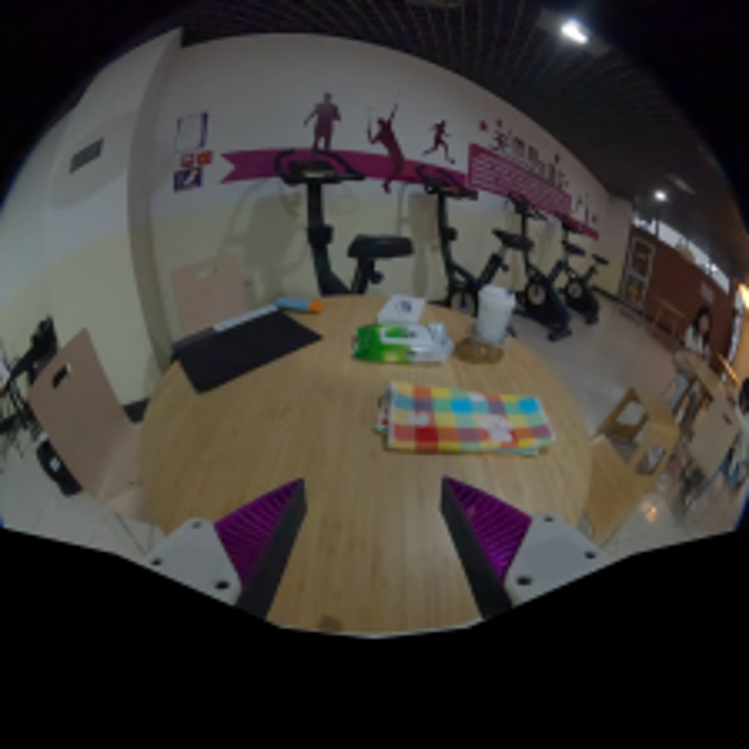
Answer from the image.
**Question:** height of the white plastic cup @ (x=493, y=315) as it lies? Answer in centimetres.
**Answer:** It stands 15.1 centimeters high.

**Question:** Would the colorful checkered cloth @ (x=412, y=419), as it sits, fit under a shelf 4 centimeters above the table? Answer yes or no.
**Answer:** yes

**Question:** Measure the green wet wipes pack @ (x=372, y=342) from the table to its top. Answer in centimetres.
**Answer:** It's 4.1 centimeters tall.

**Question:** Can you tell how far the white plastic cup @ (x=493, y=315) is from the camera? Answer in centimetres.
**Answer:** That's 62.0 centimeters.

